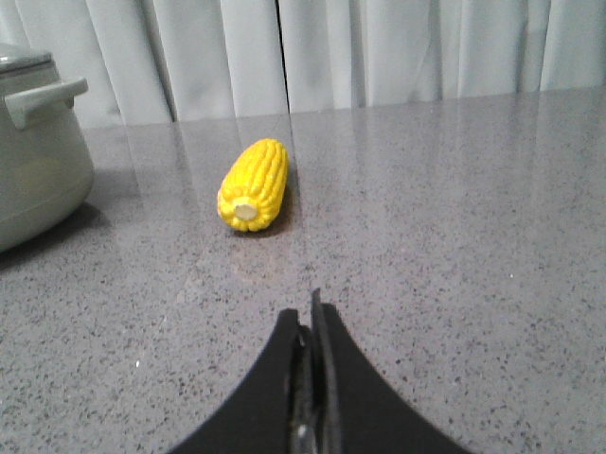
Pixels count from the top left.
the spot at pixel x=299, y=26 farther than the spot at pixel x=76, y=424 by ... 49.2 centimetres
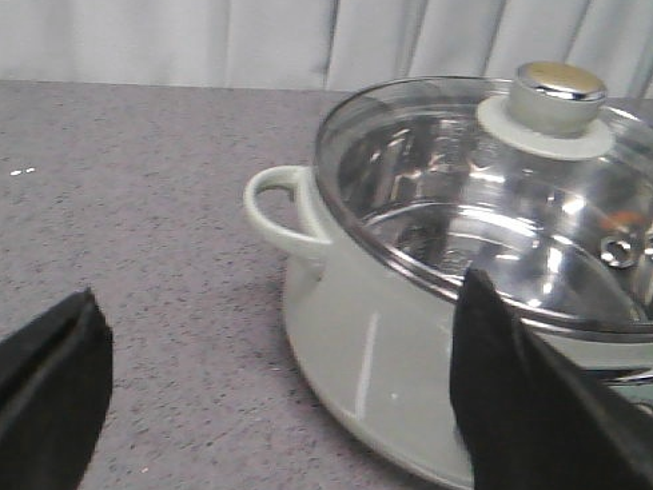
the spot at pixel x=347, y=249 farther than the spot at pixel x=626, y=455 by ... 23.5 centimetres
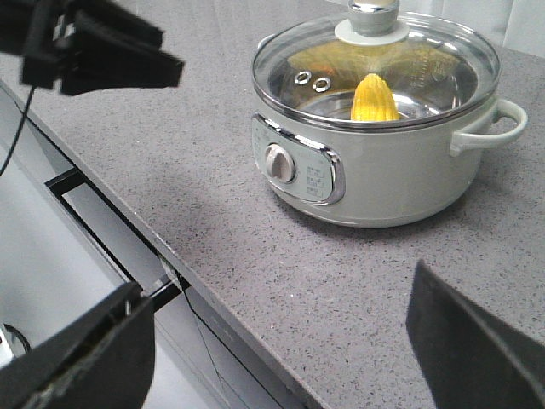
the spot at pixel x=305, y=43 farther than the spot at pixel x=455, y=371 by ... 40.0 centimetres
